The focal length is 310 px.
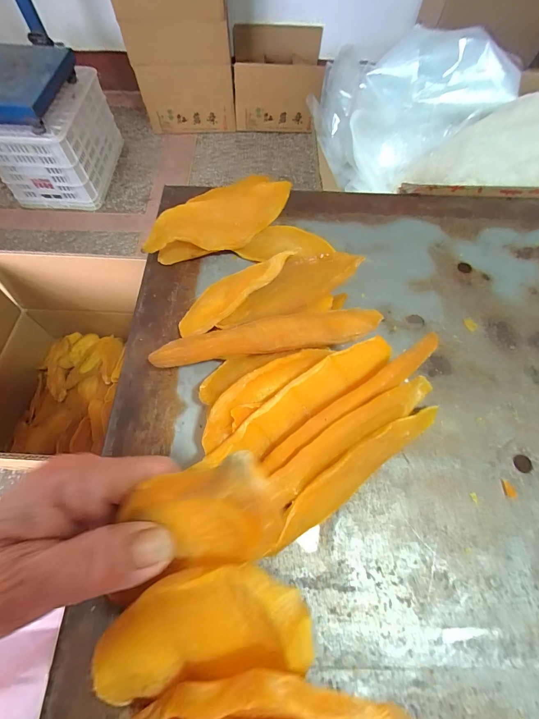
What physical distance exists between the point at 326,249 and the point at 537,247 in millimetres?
232

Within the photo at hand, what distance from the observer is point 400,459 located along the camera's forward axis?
0.801 ft

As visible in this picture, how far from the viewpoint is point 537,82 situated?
0.48 meters

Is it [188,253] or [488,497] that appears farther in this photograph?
[188,253]

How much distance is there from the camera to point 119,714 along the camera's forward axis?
0.586 feet

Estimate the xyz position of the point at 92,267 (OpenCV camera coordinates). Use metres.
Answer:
(-0.307, -0.159, 0.539)

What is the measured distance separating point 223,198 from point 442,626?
38.1cm

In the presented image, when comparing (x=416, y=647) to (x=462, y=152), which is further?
(x=462, y=152)

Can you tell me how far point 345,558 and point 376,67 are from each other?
2.035 ft

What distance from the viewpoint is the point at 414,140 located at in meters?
0.48

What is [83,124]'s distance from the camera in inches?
49.37

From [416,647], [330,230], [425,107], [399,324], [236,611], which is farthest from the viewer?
[425,107]

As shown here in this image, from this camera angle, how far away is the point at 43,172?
4.006 ft

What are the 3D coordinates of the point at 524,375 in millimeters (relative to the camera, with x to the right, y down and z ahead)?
(228, 15, 277)

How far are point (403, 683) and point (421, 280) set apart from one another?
313 mm

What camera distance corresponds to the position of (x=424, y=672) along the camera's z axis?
189 millimetres

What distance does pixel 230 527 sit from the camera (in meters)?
0.11

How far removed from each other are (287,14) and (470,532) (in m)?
2.46

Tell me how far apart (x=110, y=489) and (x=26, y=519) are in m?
0.03

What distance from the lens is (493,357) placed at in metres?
0.28

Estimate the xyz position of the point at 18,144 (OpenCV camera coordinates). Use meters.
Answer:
(-0.919, -0.785, 1.132)

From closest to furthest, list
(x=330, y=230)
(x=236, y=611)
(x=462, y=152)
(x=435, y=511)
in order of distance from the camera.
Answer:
(x=236, y=611), (x=435, y=511), (x=330, y=230), (x=462, y=152)

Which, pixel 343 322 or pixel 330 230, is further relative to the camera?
pixel 330 230
